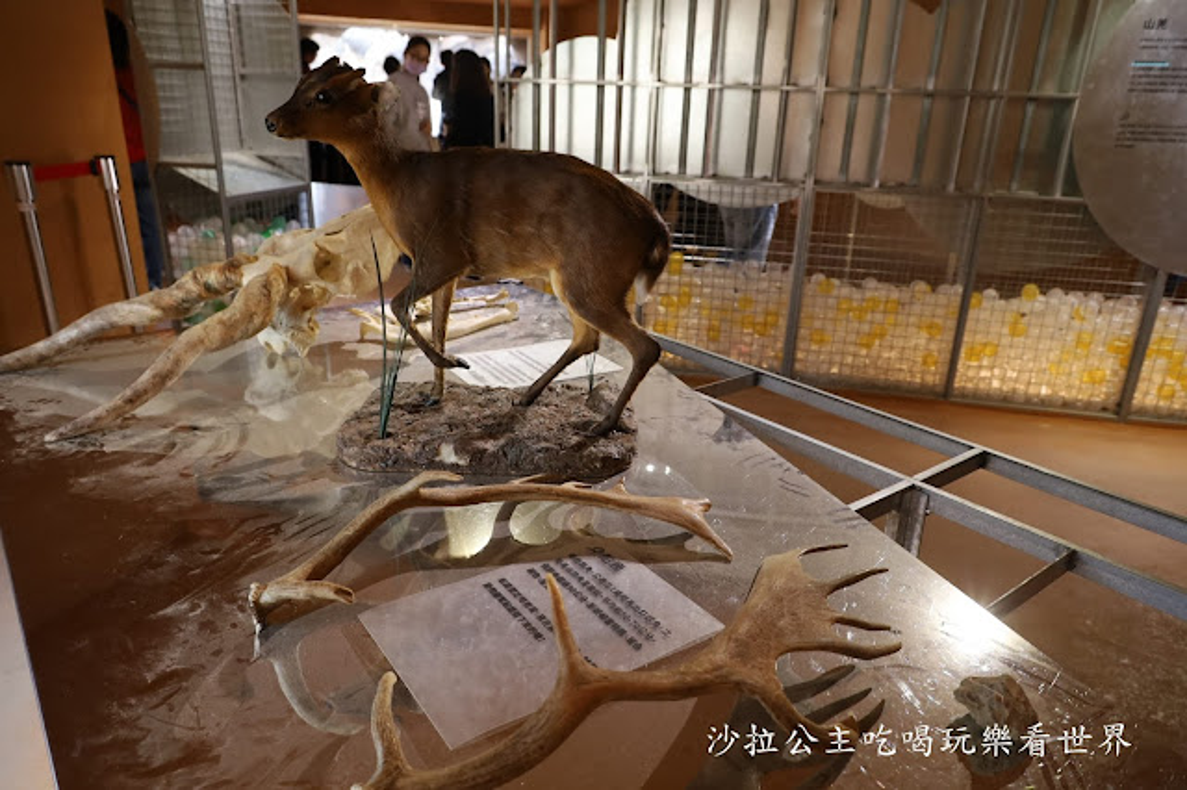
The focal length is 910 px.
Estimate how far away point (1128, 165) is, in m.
3.714
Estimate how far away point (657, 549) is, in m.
1.692
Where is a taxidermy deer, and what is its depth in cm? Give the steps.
Location: (492, 221)
Endpoints: (292, 99), (659, 347)
Size in pixels = sqrt((659 - 292)^2 + (347 - 99)^2) = 443 px
Real size: about 93.0 cm
Depth = focal length * real size / size in pixels = 910 * 93.0 / 443 = 191.0 cm
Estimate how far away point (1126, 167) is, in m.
3.718
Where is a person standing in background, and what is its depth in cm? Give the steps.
Location: (136, 149)
Endpoints: (110, 12), (158, 286)
Size in pixels = sqrt((158 - 110)^2 + (286 - 12)^2) = 278 px
Real size: about 124.5 cm
Depth = focal length * real size / size in pixels = 910 * 124.5 / 278 = 407.5 cm
